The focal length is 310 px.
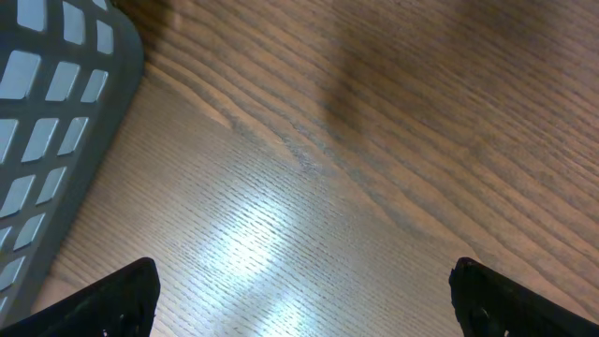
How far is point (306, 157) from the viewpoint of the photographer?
218 millimetres

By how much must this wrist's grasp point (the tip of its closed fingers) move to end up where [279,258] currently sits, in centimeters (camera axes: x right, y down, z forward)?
(-1.6, 3.4, 13.5)

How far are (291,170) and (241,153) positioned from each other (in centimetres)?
3.9

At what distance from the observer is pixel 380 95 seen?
206 millimetres

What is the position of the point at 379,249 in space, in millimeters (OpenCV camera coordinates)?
(56, 58, 220)

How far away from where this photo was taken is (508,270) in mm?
209

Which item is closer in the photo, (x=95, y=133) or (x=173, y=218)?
(x=95, y=133)

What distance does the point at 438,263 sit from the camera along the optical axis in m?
0.215

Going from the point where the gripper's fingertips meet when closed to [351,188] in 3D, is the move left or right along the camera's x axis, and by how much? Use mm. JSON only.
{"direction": "right", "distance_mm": 36}

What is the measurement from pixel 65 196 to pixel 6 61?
0.127 m

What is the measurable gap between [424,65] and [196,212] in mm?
195

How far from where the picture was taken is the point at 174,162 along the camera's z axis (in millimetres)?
232

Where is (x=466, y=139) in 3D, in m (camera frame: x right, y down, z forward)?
(0.110, -0.019, 0.202)

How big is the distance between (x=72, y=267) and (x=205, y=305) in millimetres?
122

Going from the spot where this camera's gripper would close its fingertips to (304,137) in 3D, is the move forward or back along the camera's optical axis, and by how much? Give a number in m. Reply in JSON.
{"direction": "forward", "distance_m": 0.121}

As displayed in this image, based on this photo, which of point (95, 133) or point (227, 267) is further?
point (227, 267)

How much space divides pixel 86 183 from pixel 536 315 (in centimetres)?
28.1

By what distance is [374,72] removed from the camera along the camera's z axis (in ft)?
0.672

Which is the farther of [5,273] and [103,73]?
[5,273]

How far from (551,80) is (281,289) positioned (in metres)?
0.234

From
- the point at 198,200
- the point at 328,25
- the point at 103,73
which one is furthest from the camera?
the point at 198,200

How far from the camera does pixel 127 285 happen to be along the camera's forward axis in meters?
0.083

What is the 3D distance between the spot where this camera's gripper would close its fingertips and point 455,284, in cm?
4.8

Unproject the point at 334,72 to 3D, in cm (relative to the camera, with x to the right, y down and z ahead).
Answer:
(2.2, -6.6, 20.8)

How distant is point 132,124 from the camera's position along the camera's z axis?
0.764 feet

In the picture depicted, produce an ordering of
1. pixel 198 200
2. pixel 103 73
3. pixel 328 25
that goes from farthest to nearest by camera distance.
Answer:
1. pixel 198 200
2. pixel 328 25
3. pixel 103 73

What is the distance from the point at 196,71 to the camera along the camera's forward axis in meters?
0.221
